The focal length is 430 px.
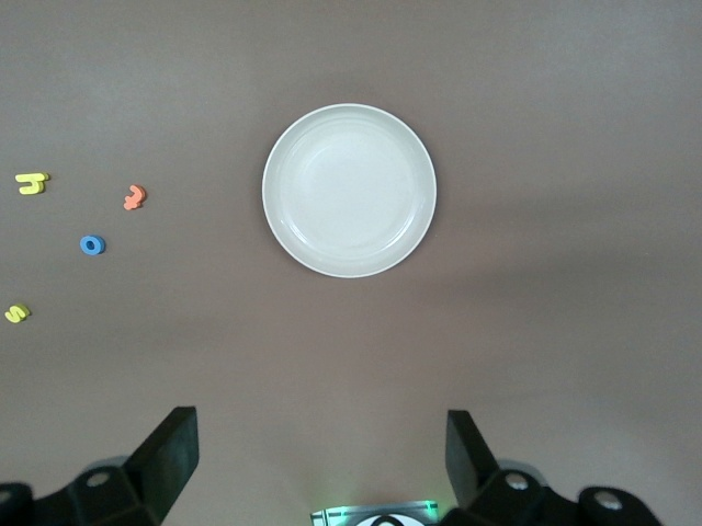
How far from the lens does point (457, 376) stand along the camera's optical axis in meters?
0.581

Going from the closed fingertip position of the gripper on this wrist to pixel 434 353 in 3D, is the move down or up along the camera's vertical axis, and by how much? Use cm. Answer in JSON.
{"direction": "down", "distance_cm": 6.0}

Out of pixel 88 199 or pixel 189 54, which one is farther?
pixel 88 199

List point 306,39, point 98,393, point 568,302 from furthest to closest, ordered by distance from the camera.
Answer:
point 98,393, point 568,302, point 306,39

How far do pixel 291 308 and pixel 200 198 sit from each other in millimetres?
176

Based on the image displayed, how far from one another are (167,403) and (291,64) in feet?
1.576

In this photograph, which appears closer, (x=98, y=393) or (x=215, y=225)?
(x=215, y=225)

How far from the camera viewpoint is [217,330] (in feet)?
1.843

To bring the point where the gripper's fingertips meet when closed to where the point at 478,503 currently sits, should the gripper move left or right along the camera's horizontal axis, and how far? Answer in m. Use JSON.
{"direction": "right", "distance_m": 0.040}

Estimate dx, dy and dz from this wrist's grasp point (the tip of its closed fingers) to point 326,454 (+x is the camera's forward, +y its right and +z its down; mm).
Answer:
(459, -30, 220)

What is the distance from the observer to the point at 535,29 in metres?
0.452

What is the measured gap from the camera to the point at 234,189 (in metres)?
0.505

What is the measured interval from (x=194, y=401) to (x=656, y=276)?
2.096 ft

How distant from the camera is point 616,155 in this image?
491 mm

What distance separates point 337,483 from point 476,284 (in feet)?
1.217

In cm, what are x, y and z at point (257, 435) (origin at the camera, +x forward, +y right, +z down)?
(61.3, -14.0, 24.8)

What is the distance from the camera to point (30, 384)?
586 millimetres

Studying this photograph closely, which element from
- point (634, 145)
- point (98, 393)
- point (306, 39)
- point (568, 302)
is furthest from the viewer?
point (98, 393)

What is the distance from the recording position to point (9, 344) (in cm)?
56.8

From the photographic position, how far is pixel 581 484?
63.8cm

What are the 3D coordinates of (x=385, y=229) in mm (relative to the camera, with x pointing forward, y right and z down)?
(515, 38, -43)

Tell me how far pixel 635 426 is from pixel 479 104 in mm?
508

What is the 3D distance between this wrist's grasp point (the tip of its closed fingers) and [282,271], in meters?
0.384

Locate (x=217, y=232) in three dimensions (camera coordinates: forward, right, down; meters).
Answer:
(0.521, -0.167, -0.039)

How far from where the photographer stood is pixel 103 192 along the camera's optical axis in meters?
0.506

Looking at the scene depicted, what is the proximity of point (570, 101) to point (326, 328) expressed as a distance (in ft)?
1.304

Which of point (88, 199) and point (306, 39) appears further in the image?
point (88, 199)
